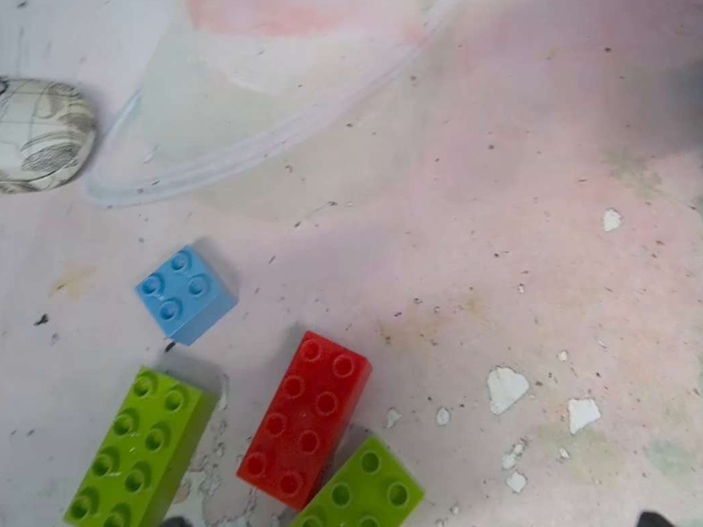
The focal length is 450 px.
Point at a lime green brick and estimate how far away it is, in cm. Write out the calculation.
Pixel: (121, 502)
Endpoints: (103, 440), (180, 479)
Span in the image = sqrt((180 - 103)**2 + (479 - 440)**2) = 86 px
Physical span ~ 3.6 cm
Distance = focal length * physical span / span in the image = 450 * 3.6 / 86 = 18.8 cm
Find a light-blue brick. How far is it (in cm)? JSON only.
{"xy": [184, 294], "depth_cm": 21.6}
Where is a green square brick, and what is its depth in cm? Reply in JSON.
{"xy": [351, 519], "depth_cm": 17.9}
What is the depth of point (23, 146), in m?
0.23
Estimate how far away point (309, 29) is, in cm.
28.8
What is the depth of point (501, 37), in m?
0.28
